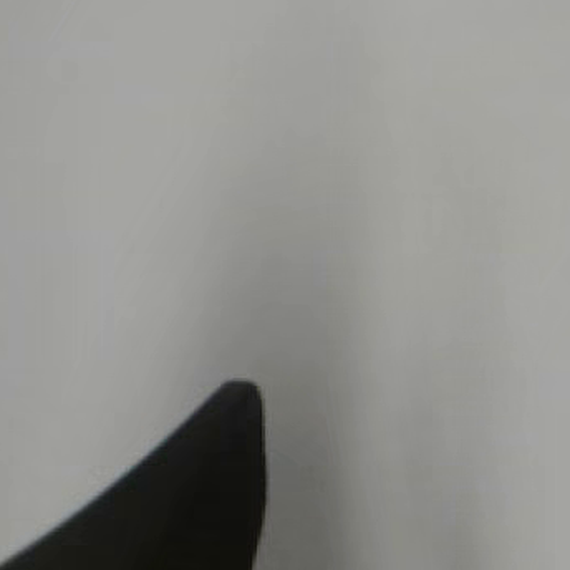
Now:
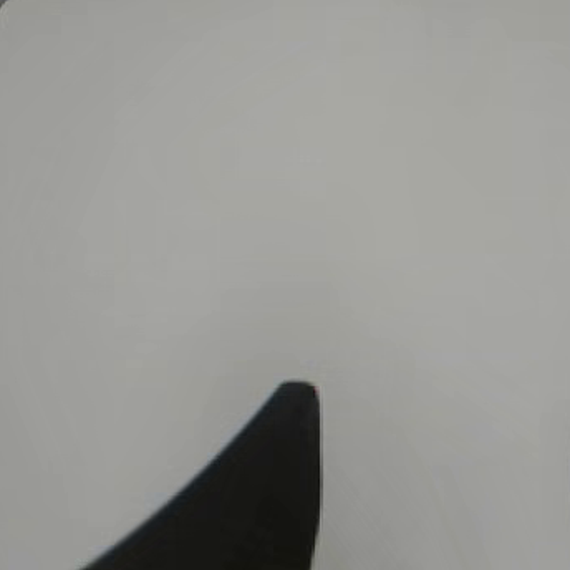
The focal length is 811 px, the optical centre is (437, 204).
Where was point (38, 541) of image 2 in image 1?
[36, 414]
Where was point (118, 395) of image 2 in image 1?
[120, 249]
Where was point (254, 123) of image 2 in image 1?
out of view
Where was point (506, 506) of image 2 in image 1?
[553, 419]
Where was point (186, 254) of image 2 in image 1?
[197, 74]
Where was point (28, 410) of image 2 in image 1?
[22, 259]
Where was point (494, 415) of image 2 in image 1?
[549, 307]
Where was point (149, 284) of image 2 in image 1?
[155, 111]
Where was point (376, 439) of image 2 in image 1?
[411, 327]
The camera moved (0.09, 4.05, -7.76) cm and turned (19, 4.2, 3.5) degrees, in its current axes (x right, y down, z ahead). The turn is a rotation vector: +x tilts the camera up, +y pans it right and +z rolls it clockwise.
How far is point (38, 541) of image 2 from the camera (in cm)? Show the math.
In image 1: (36, 414)
Lens distortion: small
Corrected for the turn = (36, 414) rotated by (-19, -4.2, -3.5) degrees = (-93, 794)
Disparity in y = 794 - 541 = 253 px
Pixels from centre = 794 - 204 = 590 px
Depth = (focal length * move down - pixels from centre * move ahead) / disparity = (811 * 4.05 - 590 * (-7.76)) / 253 = (3284.55 - (-4578.4)) / 253 = 7862.95 / 253 = 31.1 cm
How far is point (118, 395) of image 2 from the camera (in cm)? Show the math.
In image 1: (120, 249)
Lens distortion: small
Corrected for the turn = (120, 249) rotated by (-19, -4.2, -3.5) degrees = (31, 566)
Disparity in y = 566 - 395 = 171 px
Pixels from centre = 566 - 204 = 362 px
Depth = (focal length * move down - pixels from centre * move ahead) / disparity = (811 * 4.05 - 362 * (-7.76)) / 171 = (3284.55 - (-2809.12)) / 171 = 6093.67 / 171 = 35.6 cm
